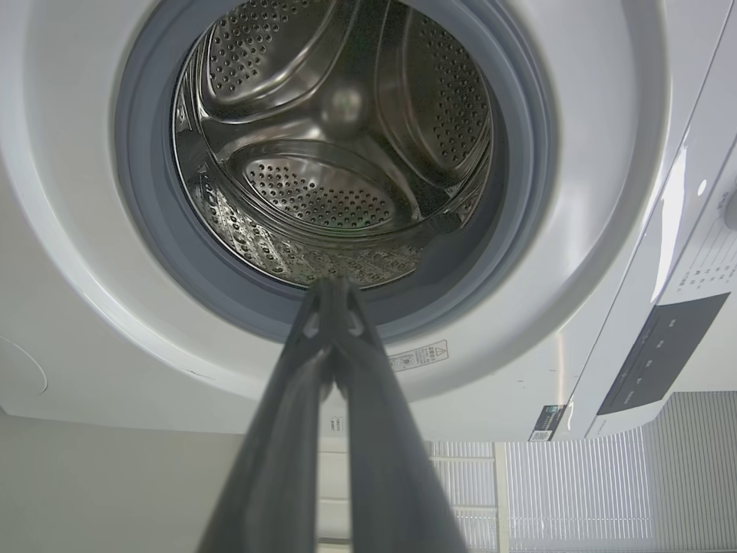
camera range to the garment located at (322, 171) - Garment not visible.
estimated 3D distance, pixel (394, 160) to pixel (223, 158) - 0.308 meters.
